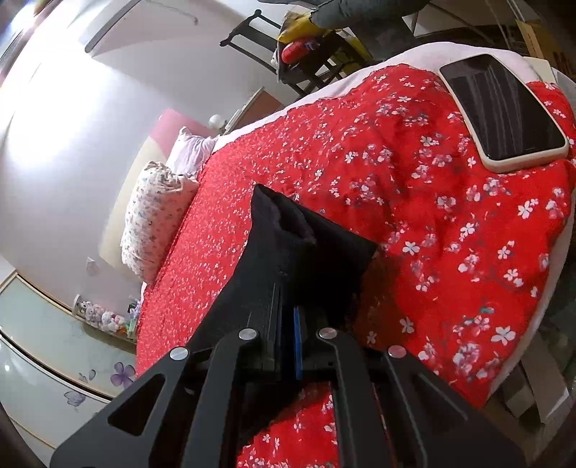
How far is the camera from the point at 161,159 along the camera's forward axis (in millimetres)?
1527

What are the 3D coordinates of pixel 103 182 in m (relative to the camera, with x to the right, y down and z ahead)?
(-1.657, -0.465, 1.422)

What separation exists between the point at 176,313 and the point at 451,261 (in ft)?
1.897

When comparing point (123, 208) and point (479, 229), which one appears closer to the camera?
point (479, 229)

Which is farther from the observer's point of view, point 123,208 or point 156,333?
point 123,208

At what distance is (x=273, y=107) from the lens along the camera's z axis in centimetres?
147.9

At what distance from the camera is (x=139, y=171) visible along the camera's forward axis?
1495 mm

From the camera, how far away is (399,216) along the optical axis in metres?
0.130

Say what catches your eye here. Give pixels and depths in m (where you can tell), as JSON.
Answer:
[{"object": "phone", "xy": [504, 108]}, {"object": "bedspread", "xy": [432, 223], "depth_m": 0.110}]

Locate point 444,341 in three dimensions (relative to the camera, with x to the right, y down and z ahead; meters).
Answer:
(0.071, 0.049, 0.074)

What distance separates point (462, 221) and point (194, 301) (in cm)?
44.6

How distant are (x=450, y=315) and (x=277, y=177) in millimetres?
288

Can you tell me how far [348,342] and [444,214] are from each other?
0.093m

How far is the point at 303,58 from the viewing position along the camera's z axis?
3.316 feet

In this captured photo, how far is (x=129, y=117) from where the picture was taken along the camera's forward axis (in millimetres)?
1363

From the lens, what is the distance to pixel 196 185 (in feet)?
3.694

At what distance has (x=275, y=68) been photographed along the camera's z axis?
1.262 m

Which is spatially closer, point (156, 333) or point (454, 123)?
point (454, 123)
